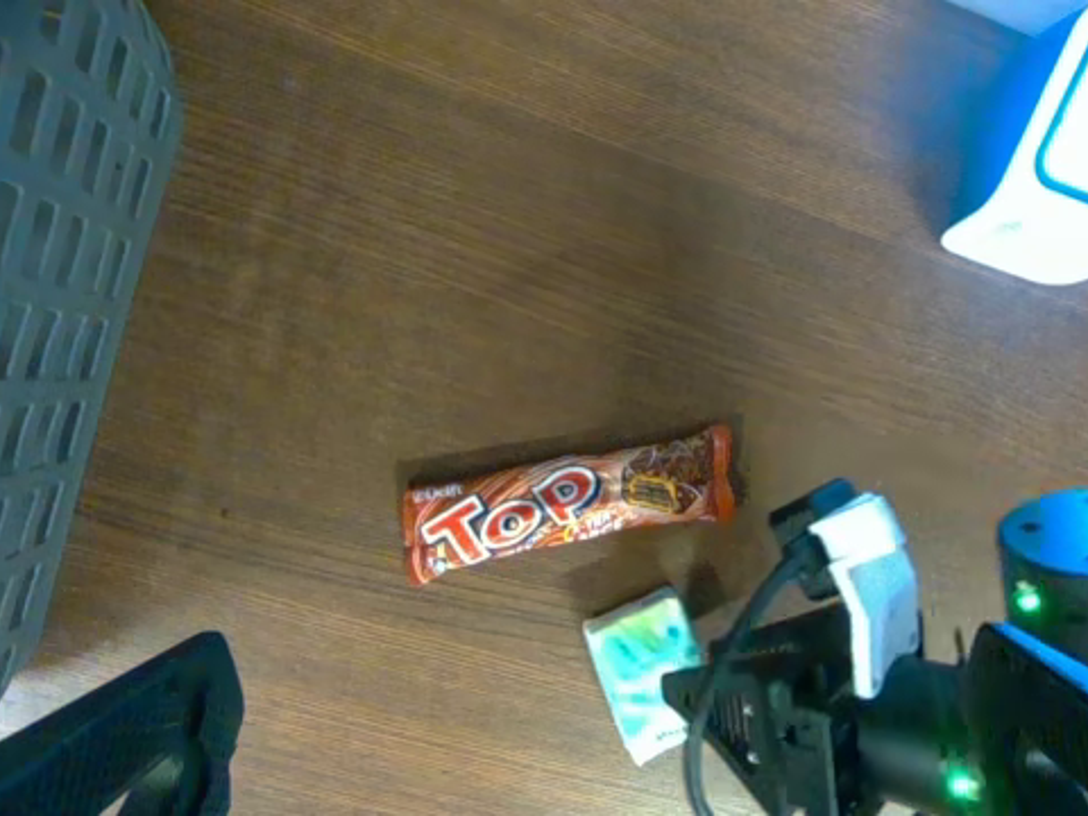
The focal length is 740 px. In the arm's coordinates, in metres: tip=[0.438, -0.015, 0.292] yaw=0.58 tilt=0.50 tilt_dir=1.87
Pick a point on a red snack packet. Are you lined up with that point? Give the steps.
Red snack packet: at (542, 506)
Where the gripper would land: (520, 488)
Gap right in the picture ≈ 0.011 m
Gap up in the picture ≈ -0.009 m
Picture right, in the arm's axes = (cos(yaw), sin(yaw)) = (cos(0.58), sin(0.58)) = (0.836, 0.548)
Picture up, in the arm's axes = (-sin(yaw), cos(yaw)) = (-0.548, 0.836)
Move = gap right × picture right + gap up × picture up = 0.011 × (0.836, 0.548) + (-0.009) × (-0.548, 0.836) = (0.014, -0.001) m
Goal = tip + move = (0.438, -0.015) + (0.014, -0.001) = (0.452, -0.016) m
Distance to move = √(0.014² + (-0.001)²) = 0.014 m
Lined up (within 0.02 m)? 0.014 < 0.02, so yes
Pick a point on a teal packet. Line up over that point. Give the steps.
Teal packet: at (638, 635)
Where the gripper would land: (520, 488)
Gap right in the picture ≈ 0.062 m
Gap up in the picture ≈ -0.078 m
Picture right, in the arm's axes = (cos(yaw), sin(yaw)) = (cos(0.58), sin(0.58)) = (0.836, 0.548)
Picture up, in the arm's axes = (-sin(yaw), cos(yaw)) = (-0.548, 0.836)
Move = gap right × picture right + gap up × picture up = 0.062 × (0.836, 0.548) + (-0.078) × (-0.548, 0.836) = (0.095, -0.031) m
Goal = tip + move = (0.438, -0.015) + (0.095, -0.031) = (0.533, -0.046) m
Distance to move = √(0.095² + (-0.031)²) = 0.100 m
Lined up to begin with (within 0.02 m)? 0.100 ≥ 0.02, so no
